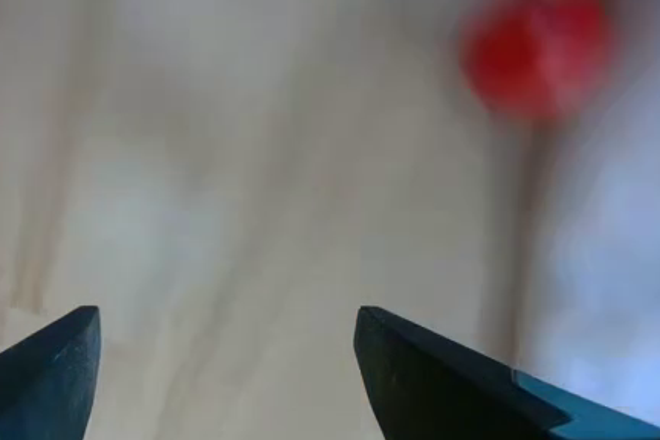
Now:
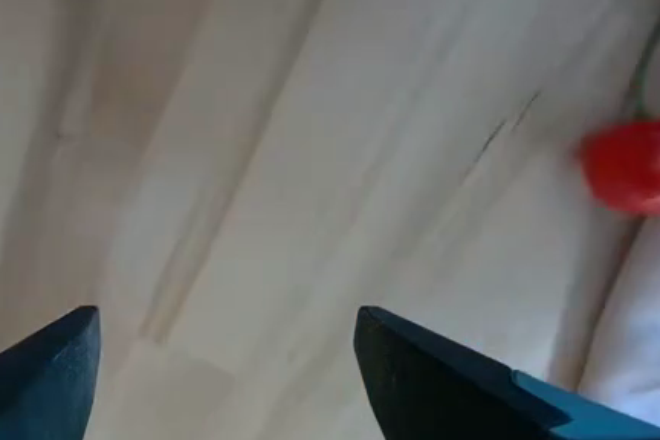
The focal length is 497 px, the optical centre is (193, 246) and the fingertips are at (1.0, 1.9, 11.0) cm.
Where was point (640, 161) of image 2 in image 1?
[528, 54]
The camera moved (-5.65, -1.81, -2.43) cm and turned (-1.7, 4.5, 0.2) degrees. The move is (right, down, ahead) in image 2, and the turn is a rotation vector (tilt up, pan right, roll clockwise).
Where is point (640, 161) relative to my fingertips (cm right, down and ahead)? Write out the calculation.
Match in image 1: (528, 54)
Lens distortion: small
Without the rotation = (528, 54) rotated by (1.7, -4.5, -0.2) degrees = (477, 45)
Parallax in x = 477 - 640 = -163 px
Pixels from centre = 477 - 193 = 284 px
Depth = (focal length × move right - pixels from centre × move ahead) / parallax = (497 × (-5.65) - 284 × (-2.43)) / (-163) = (-2808.05 - (-690.12)) / (-163) = -2117.93 / (-163) = 13.0 cm
Right of the camera ≈ 11.9 cm
Down from the camera ≈ -2.3 cm
Offset = (right, down, depth) - fingertips = (11.9, -2.3, 13.0) - (1.0, 1.9, 11.0) = (10.9, -4.2, 2.0) cm
Between the fingers? no
